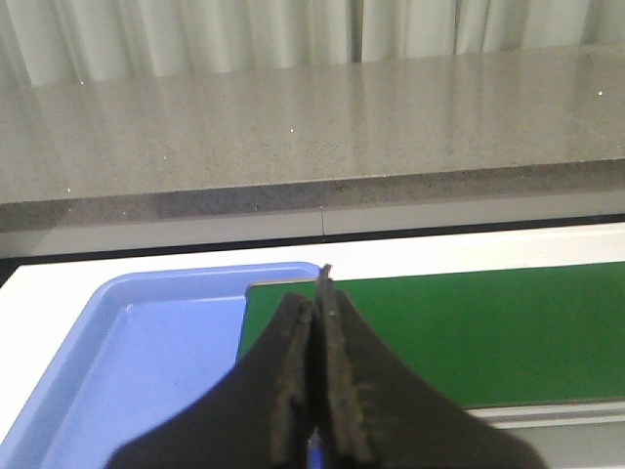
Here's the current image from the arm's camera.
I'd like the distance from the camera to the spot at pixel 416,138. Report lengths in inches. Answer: Approximately 27 inches.
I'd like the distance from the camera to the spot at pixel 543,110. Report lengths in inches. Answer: Approximately 29 inches.
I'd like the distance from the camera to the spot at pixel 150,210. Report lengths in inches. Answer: Approximately 24 inches.
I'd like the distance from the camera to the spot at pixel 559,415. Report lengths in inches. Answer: Approximately 13 inches.
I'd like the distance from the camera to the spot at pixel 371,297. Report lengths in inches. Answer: Approximately 17 inches.
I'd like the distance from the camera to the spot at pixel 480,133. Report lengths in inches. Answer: Approximately 27 inches.
